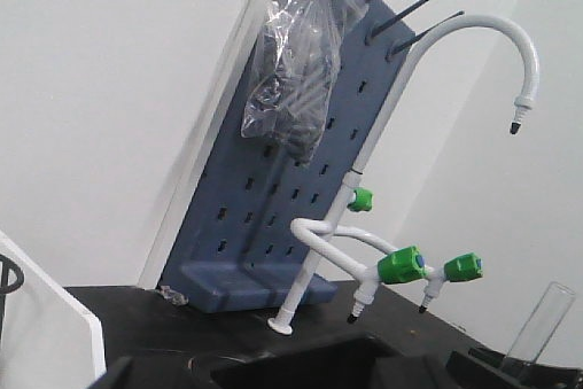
The green-capped tap at (402, 266) width?
[A] 37 mm
[B] 9 mm
[C] 19 mm
[D] 5 mm
A
Which one is more in the foreground, the green-capped tap at (402, 266) or the blue-grey pegboard at (236, 257)?
[A] the blue-grey pegboard
[B] the green-capped tap
B
Compute the norm of the vector from the blue-grey pegboard at (236, 257) to the green-capped tap at (402, 266).
[A] 163 mm
[B] 355 mm
B
What is the real-world size of the green-capped tap at (402, 266) at its longest?
[A] 115 mm
[B] 54 mm
B
